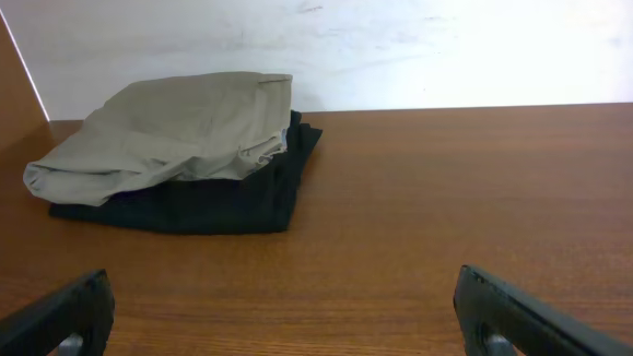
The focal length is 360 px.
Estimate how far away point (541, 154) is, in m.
0.452
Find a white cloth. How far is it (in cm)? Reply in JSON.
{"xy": [189, 127], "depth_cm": 44.8}
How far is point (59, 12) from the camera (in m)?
0.584
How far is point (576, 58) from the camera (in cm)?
54.1
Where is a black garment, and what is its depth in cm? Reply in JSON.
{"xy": [206, 206], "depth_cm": 36.3}
